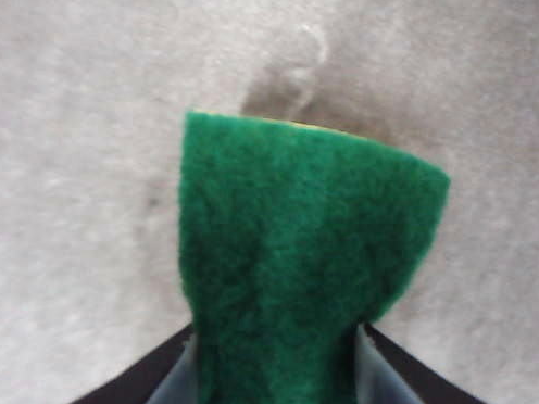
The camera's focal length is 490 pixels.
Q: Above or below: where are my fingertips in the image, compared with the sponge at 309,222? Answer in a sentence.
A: In the image, the fingertips are below the sponge at 309,222.
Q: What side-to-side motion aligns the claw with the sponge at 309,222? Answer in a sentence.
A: To line the gripper up with the sponge at 309,222, it needs to move 0.007 meters to the right.
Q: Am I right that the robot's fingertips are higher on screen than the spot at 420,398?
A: Yes.
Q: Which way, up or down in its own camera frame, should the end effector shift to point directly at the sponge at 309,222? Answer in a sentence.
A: In the camera picture, the vertical way to aim at the sponge at 309,222 is up.
